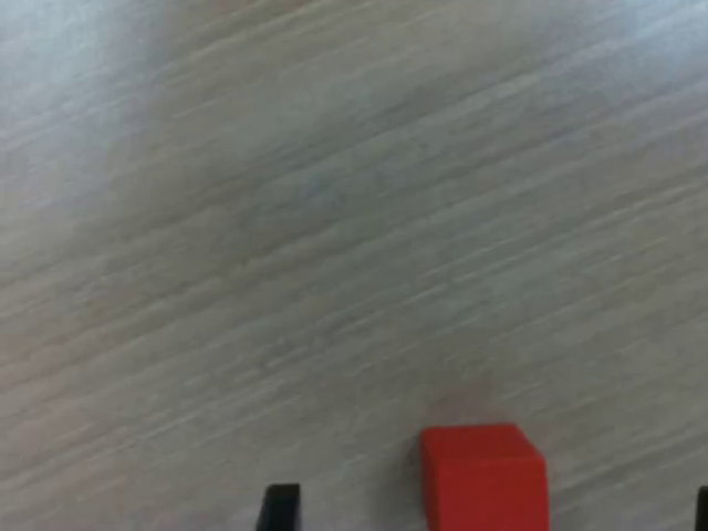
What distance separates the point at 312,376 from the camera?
0.18 m

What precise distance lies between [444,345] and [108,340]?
8.7cm

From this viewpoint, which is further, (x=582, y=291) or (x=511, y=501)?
(x=582, y=291)

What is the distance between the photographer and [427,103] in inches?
6.87

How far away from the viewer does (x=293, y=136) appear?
174 millimetres

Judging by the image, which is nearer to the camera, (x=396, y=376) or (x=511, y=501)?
(x=511, y=501)

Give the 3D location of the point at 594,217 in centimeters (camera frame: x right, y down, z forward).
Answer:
(6.3, -1.3, 17.8)

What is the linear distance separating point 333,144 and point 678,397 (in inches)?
4.46

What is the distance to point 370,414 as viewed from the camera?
7.07 inches

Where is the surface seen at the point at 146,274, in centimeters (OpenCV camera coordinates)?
(-5.3, 0.2, 17.5)

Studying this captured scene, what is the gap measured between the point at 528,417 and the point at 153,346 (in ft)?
0.33

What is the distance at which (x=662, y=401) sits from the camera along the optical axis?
0.18 m

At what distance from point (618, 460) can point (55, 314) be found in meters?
0.15

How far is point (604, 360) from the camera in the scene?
18.0 centimetres

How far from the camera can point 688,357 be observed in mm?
181

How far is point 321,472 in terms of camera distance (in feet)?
0.59

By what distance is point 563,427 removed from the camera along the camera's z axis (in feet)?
0.59

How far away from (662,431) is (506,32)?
11.3cm

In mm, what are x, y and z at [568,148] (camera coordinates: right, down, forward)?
(56, -31, 176)

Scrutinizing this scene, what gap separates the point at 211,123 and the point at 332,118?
0.03m
